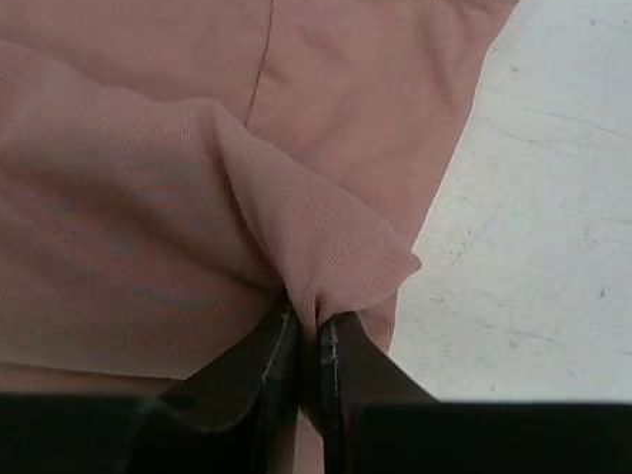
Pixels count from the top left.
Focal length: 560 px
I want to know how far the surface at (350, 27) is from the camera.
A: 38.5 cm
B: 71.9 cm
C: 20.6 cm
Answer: C
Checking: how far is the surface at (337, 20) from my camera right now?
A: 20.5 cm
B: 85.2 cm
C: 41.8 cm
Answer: A
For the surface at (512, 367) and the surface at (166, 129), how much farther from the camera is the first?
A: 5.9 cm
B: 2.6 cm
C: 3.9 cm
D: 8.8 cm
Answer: D
